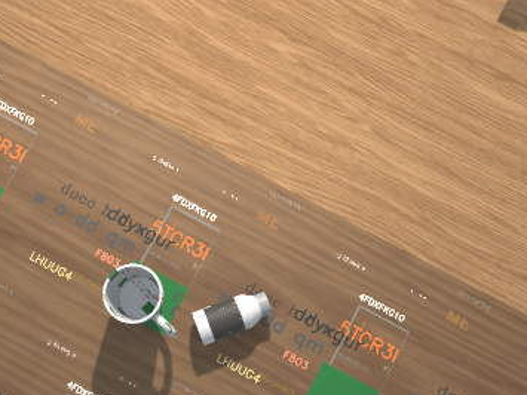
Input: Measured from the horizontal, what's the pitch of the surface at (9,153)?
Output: 0 degrees
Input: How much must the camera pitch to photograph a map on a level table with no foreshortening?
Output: 14 degrees
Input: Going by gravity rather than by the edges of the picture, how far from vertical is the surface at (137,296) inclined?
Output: 90 degrees
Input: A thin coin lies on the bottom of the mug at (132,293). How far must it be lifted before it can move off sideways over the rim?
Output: 87 mm
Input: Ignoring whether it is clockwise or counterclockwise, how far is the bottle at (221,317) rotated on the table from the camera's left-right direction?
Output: 22 degrees
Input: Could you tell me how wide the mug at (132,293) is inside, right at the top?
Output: 64 mm
